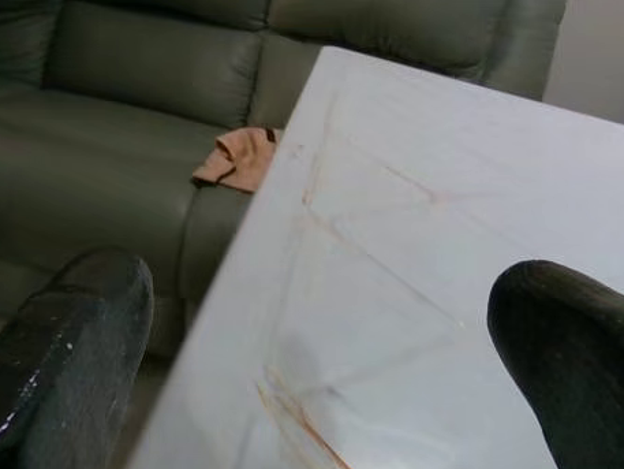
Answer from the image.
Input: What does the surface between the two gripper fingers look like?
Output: It is a smooth white tabletop with brownish and grey vein-like streaks.
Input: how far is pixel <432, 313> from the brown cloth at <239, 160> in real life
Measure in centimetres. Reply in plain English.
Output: My estimate is 67.0 centimetres.
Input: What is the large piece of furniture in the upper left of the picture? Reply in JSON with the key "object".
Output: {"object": "sofa"}
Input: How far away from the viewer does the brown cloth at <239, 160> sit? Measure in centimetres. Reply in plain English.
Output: The brown cloth at <239, 160> sits about 91.3 centimetres away.
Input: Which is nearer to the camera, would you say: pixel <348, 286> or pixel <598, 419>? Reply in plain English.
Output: Pixel <598, 419> sits closer.
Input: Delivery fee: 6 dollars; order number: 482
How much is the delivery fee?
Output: The delivery fee is 6 dollars.
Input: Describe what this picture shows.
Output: Two dark gripper fingers are held over a white, streaked tabletop, with a greyish-green sofa and a small orange-tan cloth behind it.
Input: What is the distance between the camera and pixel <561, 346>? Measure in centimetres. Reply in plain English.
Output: About 8.5 centimetres.
